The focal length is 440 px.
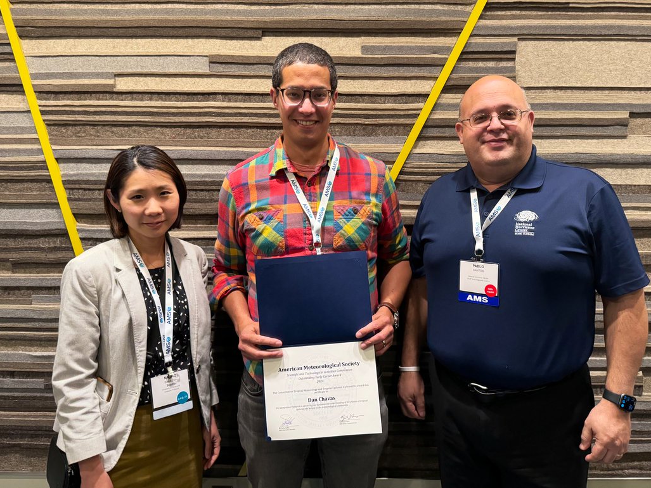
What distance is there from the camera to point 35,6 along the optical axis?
1968mm

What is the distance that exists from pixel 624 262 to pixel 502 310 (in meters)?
0.38

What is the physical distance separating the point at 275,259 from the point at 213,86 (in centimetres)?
102

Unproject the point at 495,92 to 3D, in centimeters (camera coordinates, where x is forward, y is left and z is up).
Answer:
(142, -55, 49)

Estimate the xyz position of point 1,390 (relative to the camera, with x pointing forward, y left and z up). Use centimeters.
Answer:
(209, 152, -69)

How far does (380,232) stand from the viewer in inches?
65.0

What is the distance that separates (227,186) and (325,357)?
2.29 feet

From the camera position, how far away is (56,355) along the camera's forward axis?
136 cm

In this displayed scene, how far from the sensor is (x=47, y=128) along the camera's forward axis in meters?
2.01

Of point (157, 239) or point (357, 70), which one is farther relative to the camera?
point (357, 70)

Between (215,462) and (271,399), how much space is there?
3.19 ft

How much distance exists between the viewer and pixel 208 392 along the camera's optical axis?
1.59 metres

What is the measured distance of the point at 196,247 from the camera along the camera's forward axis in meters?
1.72

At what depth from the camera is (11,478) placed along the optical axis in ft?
6.98

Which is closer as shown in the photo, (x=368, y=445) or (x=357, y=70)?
(x=368, y=445)

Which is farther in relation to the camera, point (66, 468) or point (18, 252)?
point (18, 252)

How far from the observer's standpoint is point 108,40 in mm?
1968

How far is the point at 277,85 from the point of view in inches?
57.4

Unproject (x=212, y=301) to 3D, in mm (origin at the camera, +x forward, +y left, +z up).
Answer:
(1654, 421, -217)

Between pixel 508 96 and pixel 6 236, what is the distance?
2206mm

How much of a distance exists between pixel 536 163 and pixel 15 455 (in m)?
2.62
